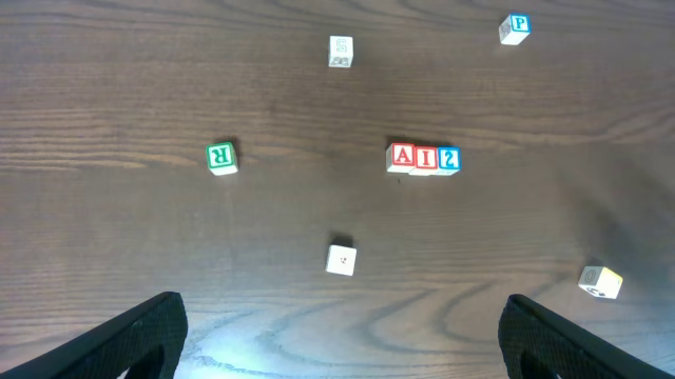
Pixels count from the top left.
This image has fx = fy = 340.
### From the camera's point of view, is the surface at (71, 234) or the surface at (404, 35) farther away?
the surface at (404, 35)

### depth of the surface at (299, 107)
46.0 cm

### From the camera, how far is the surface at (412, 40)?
50.3 cm

